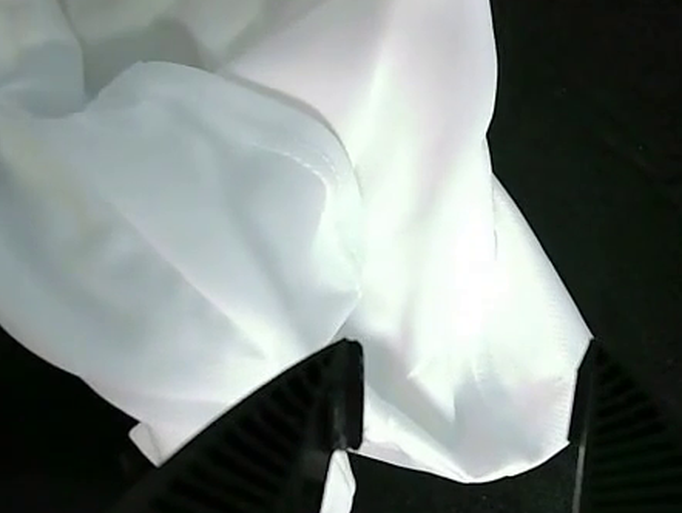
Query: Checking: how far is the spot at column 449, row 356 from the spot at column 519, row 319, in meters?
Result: ~0.028m
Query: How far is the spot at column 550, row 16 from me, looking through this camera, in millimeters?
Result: ~242mm
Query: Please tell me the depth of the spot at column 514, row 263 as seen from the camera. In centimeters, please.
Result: ~24.2cm
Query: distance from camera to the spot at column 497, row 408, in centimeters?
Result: ~24.6cm
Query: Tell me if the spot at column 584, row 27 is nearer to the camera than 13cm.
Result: No
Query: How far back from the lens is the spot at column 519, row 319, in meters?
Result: ~0.244m
